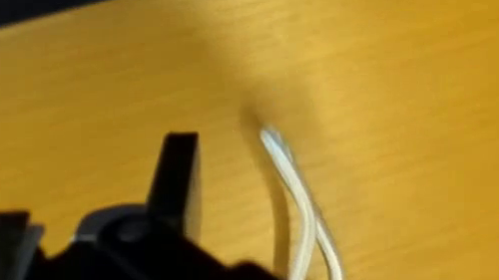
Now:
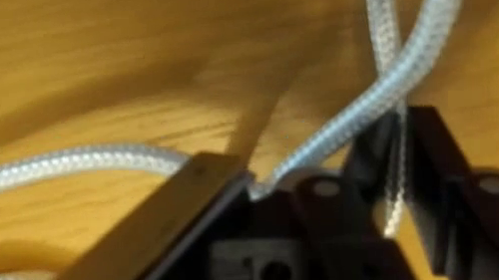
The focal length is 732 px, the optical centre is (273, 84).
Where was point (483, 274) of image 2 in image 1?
on the gripper
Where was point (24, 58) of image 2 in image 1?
out of view
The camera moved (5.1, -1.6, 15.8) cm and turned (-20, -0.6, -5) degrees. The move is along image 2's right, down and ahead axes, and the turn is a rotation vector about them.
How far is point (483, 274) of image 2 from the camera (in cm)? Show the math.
Match in image 1: it moves with the camera, so can't triangulate
Depth by eye ≈ 11.5 cm
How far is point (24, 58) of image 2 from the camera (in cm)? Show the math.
Match in image 1: out of view, so can't triangulate
Depth by eye ≈ 16.1 cm
